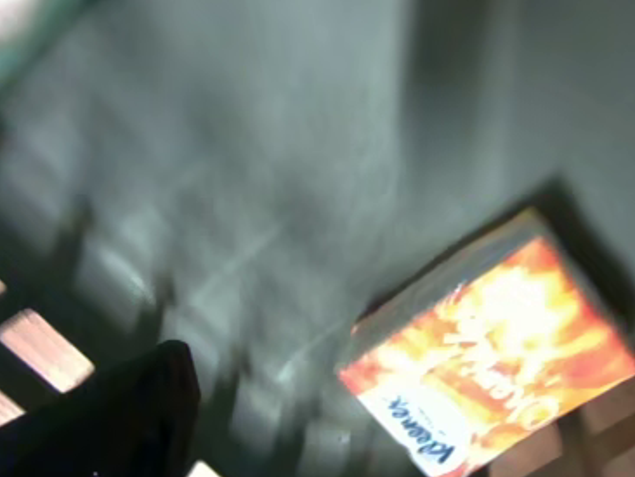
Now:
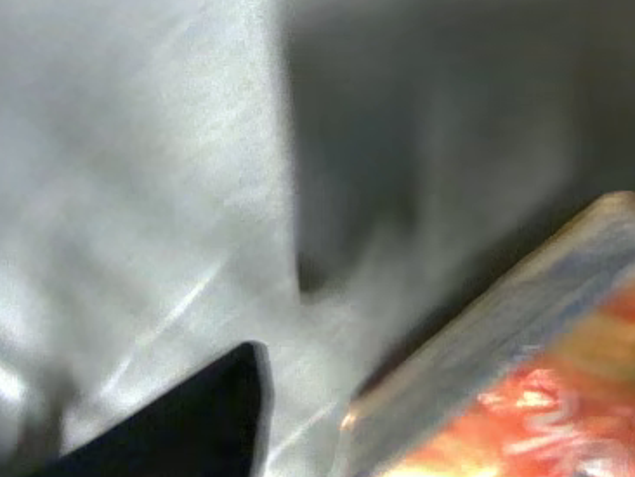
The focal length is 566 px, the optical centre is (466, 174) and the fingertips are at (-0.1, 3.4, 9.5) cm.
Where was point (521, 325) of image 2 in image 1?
[465, 269]
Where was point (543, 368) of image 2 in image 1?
[471, 294]
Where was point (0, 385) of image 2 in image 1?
[132, 285]
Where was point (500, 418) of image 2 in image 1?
[444, 321]
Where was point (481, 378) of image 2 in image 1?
[438, 297]
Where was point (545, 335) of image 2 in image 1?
[474, 275]
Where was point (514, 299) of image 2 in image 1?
[466, 256]
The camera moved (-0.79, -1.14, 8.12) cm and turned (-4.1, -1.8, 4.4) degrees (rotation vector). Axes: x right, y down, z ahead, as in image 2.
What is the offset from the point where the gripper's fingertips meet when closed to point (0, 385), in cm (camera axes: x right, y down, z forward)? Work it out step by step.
In image 1: (132, 285)
Lens distortion: small
With the camera's turn undone = (132, 285) rotated by (4.1, 1.8, -4.4) degrees = (167, 266)
Disparity in x = 167 - 0 = 167 px
Pixels from centre = 167 - 466 = -299 px
Depth = (focal length * move right - pixels from centre * move ahead) / disparity = (566 * (-0.79) - (-299) * 8.12) / 167 = (-447.14 - (-2427.88)) / 167 = 1980.74 / 167 = 11.9 cm
Right of the camera = (x - centre x) * depth / focal length = (0 - 466) * 11.9 / 566 = -9.8 cm
Down from the camera = (y - centre y) * depth / focal length = (385 - 174) * 11.9 / 566 = 4.4 cm
Offset = (right, down, depth) - fingertips = (-9.8, 4.4, 11.9) - (-0.1, 3.4, 9.5) = (-9.7, 1.0, 2.4) cm
Would the fingertips close on that exact spot? no
